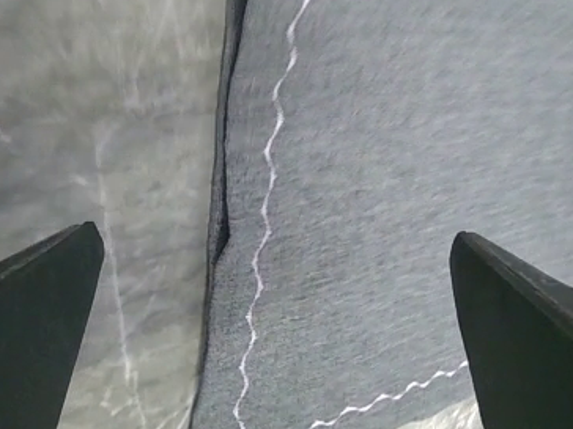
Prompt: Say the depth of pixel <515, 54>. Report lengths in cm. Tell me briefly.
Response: 29.3 cm from the camera.

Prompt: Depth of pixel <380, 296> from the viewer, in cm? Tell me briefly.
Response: Looks like 29.9 cm.

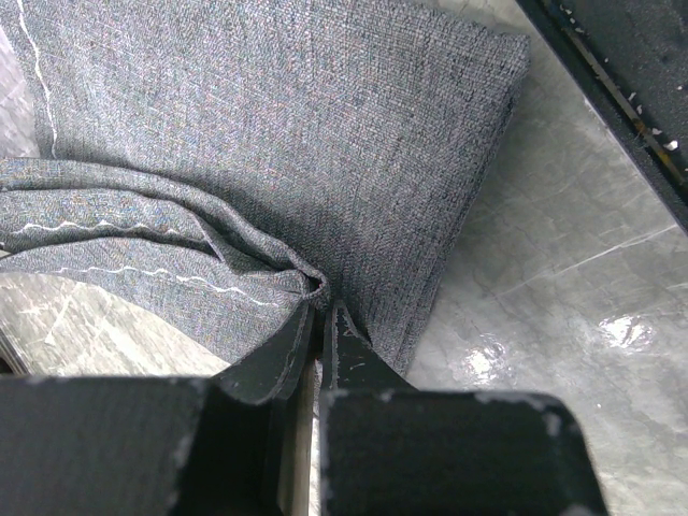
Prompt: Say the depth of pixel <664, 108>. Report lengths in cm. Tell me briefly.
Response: 10.3 cm from the camera.

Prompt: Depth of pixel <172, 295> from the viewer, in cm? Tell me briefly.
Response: Looks like 21.3 cm.

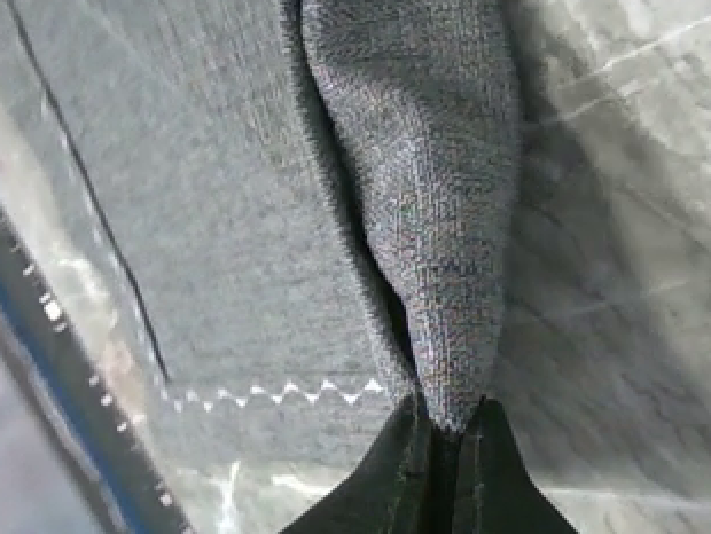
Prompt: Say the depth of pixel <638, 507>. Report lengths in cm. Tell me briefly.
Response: 16.9 cm from the camera.

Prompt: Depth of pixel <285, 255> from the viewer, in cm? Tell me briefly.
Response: Looks like 24.1 cm.

